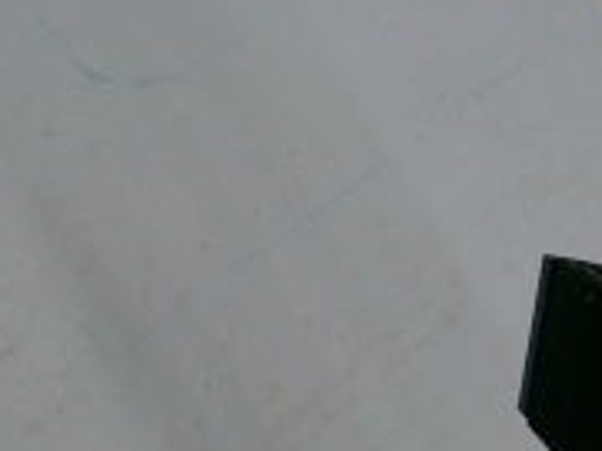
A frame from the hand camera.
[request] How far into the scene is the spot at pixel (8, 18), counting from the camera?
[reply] Relative to the camera, the spot at pixel (8, 18) sits at a depth of 259 millimetres.
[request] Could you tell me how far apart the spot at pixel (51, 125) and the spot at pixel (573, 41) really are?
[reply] The actual distance between the spot at pixel (51, 125) and the spot at pixel (573, 41) is close to 216 millimetres.
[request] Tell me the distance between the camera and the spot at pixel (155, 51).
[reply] Relative to the camera, the spot at pixel (155, 51) sits at a depth of 273 millimetres.
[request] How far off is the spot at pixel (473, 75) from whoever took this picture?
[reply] Looking through the camera, the spot at pixel (473, 75) is about 311 millimetres away.
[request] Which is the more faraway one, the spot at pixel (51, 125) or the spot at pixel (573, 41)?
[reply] For the spot at pixel (51, 125) versus the spot at pixel (573, 41), the deeper object is the spot at pixel (573, 41).
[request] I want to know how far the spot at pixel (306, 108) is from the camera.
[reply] The spot at pixel (306, 108) has a depth from the camera of 286 millimetres.
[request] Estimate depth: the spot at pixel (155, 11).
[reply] The camera sees the spot at pixel (155, 11) at a depth of 277 millimetres.
